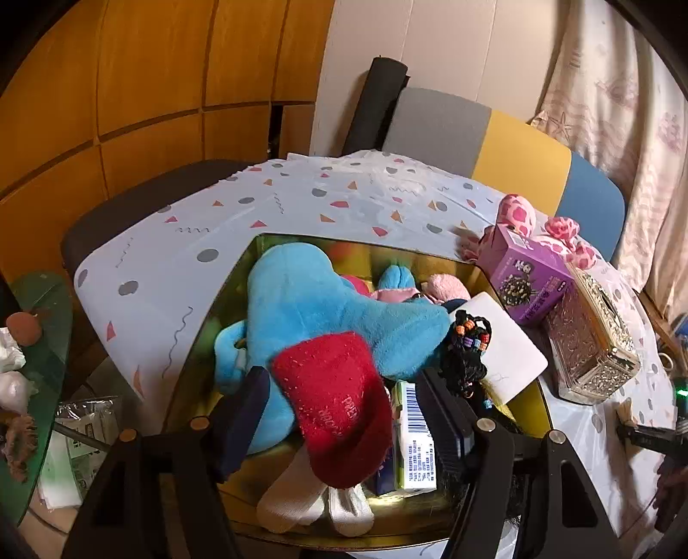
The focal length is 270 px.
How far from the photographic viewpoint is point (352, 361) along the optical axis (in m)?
0.138

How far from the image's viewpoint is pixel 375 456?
0.112m

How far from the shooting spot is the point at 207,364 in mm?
181

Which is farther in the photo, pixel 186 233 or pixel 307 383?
pixel 186 233

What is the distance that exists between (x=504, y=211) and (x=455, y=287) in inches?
7.49

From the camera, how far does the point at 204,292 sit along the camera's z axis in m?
0.269

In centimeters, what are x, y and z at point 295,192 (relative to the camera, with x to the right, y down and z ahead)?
(-9.0, -21.1, 48.3)

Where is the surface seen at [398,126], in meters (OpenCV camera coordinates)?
(0.226, -0.693, 0.873)

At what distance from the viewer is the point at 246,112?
78.5cm

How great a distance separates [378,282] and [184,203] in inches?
15.90

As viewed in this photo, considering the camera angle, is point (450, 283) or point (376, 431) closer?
point (376, 431)

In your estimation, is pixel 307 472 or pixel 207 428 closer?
pixel 207 428

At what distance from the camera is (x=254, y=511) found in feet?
0.429

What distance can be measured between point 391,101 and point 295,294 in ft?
3.696

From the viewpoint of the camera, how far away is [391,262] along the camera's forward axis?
0.299 meters

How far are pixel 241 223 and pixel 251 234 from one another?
4.1 centimetres

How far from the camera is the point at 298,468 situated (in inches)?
5.46

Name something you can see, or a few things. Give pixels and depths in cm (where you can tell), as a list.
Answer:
- white card (512, 357): 18.0 cm
- pink spotted plush (516, 211): 32.4 cm
- red sock (340, 404): 12.3 cm
- silver box (594, 340)
- patterned cloth (301, 202): 45.4 cm
- gold bin (224, 293): 21.1 cm
